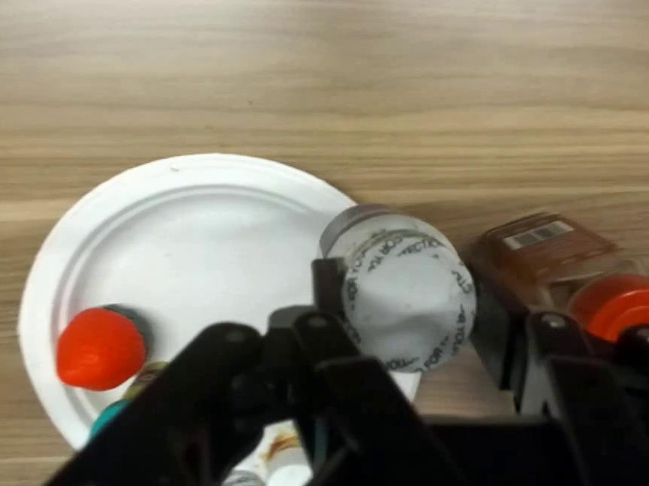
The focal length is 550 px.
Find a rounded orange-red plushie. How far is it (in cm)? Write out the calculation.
Location: (102, 352)
Edge pixels: (58, 340), (144, 359)
Apparent size = √((144 - 58)² + (359 - 340)²) = 88 px
Real size ≈ 4.5 cm
Distance from the camera = focal length × real size / apparent size = 550 × 4.5 / 88 = 28.1 cm
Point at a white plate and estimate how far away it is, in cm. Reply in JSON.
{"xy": [185, 243], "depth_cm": 30.4}
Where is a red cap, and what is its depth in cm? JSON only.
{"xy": [622, 301], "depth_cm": 20.1}
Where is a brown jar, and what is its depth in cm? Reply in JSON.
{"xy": [562, 267], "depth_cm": 23.4}
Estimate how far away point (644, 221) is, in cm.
30.1
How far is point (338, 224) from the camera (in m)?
0.218
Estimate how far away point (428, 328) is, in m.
0.160
